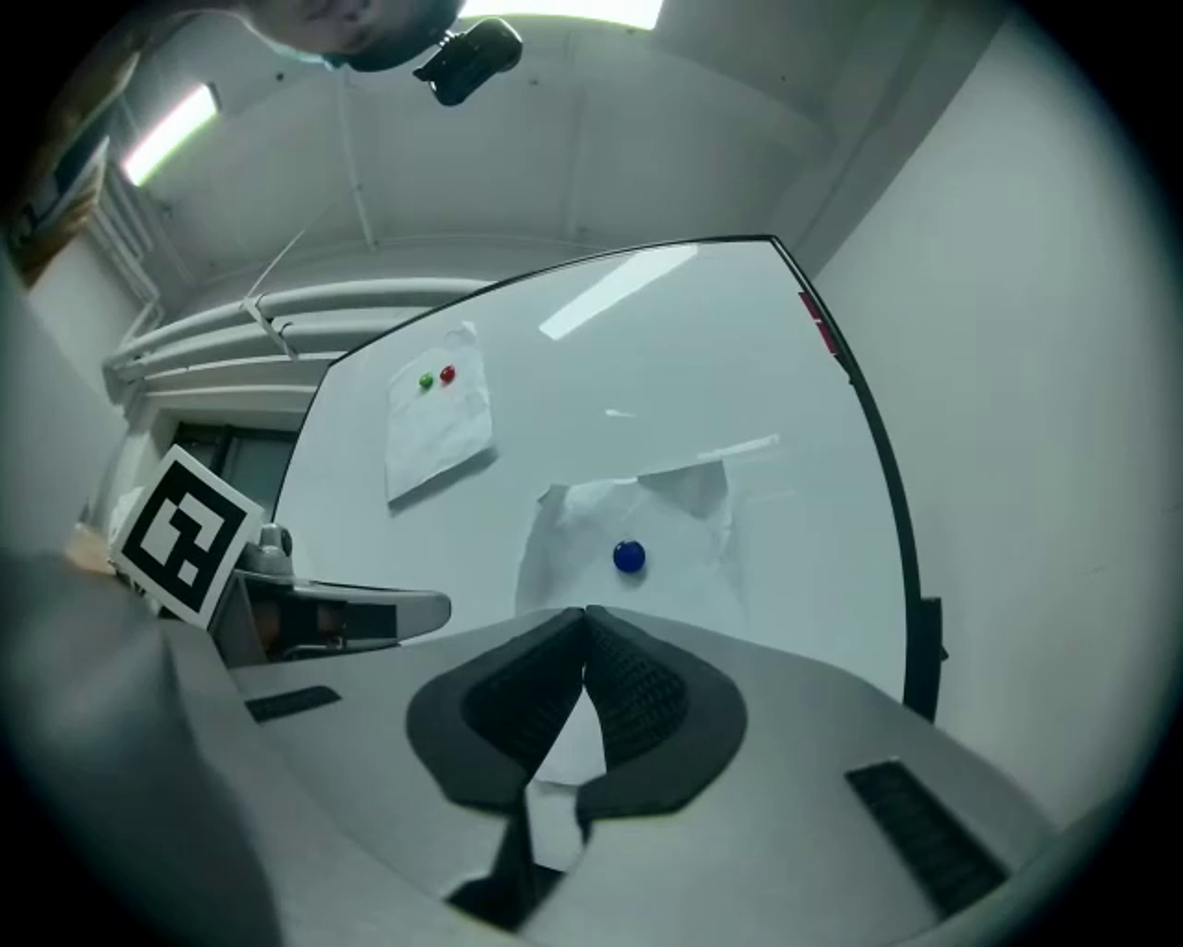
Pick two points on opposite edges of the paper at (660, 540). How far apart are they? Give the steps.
Physical span ≈ 19.6 cm
Opposite edges: (534, 529), (734, 548)
Apparent span = √((734 - 534)² + (548 - 529)²) = 201 px
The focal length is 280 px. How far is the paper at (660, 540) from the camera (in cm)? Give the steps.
Depth = focal length · physical span / apparent span = 280 · 19.6 / 201 = 27.3 cm
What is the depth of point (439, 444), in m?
0.365
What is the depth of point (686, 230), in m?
1.487
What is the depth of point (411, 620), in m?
0.132
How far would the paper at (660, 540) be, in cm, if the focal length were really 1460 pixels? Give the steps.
Depth = focal length · physical span / apparent span = 1460 · 19.6 / 201 = 142.4 cm
